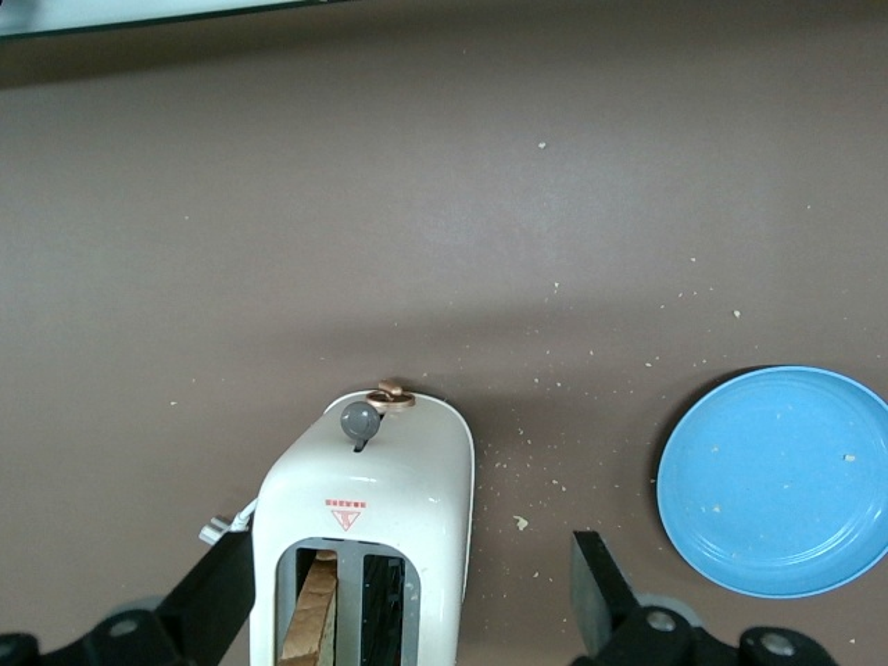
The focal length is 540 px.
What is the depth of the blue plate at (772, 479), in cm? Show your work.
True span ≈ 19.6 cm
Edge pixels: (772, 368), (772, 597)
Span in pixels = 597 − 368 = 229 px
Distance from the camera = focal length × true span ÷ span in pixels = 540 × 19.6 ÷ 229 = 46.2 cm
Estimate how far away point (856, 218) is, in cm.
42.0
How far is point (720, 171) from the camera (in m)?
0.423
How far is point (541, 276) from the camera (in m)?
0.446
